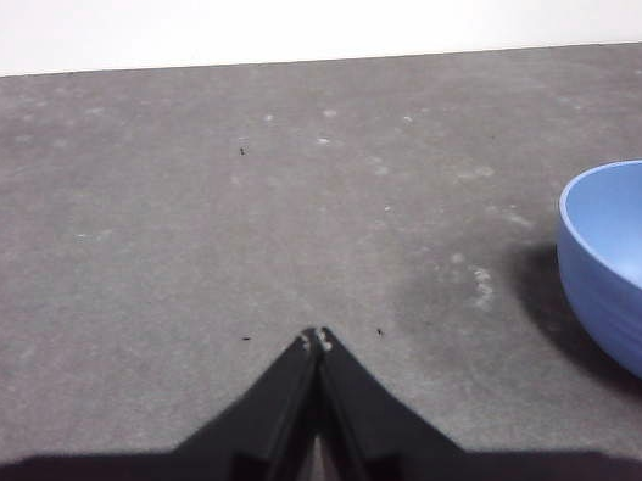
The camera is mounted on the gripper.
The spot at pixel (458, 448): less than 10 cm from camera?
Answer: Yes.
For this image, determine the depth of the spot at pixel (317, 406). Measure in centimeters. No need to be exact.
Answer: The spot at pixel (317, 406) sits about 12 cm away.
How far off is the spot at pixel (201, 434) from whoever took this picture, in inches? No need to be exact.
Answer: 3 in.
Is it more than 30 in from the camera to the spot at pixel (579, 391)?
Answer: No.
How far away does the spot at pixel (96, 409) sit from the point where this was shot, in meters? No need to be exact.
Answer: Estimated at 0.27 m.
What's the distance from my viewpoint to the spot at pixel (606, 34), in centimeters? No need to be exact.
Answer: Its depth is about 80 cm.
